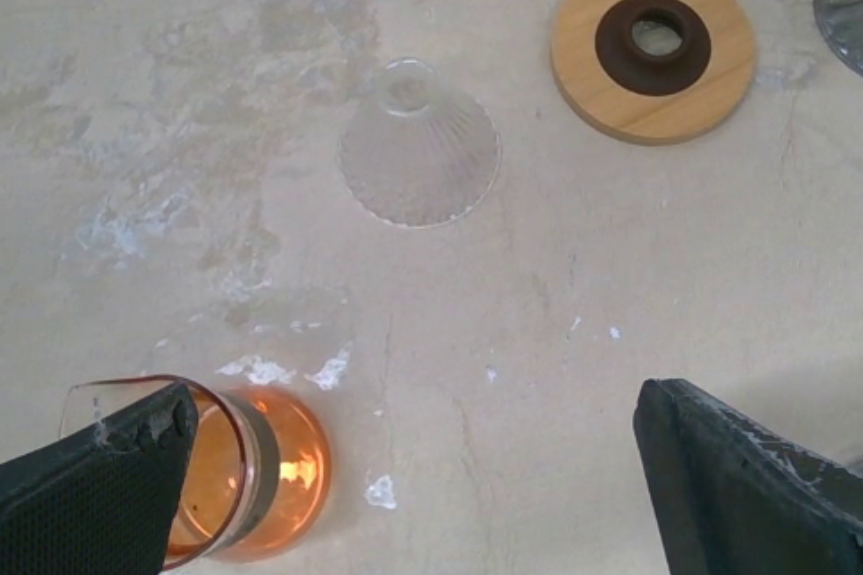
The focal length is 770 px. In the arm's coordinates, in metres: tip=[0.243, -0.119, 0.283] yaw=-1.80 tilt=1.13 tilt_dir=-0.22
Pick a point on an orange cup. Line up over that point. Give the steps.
Orange cup: at (245, 465)
Spot straight below the gripper: (463, 468)
Error right in the picture: about -0.078 m
Error up in the picture: about -0.005 m
Picture right, in the arm's axes = (cos(yaw), sin(yaw)) = (cos(-1.80), sin(-1.80)) = (-0.227, -0.974)
Picture up, in the arm's axes = (-sin(yaw), cos(yaw)) = (0.974, -0.227)
Move = error right * picture right + error up * picture up = -0.078 * (-0.227, -0.974) + (-0.005) * (0.974, -0.227) = (0.013, 0.077) m
Target = tip + move = (0.243, -0.119) + (0.013, 0.077) = (0.256, -0.042) m
Distance to move = sqrt(0.013^2 + 0.077^2) = 0.078 m
Lined up to begin with (within 0.02 m)? 0.078 >= 0.02, so no
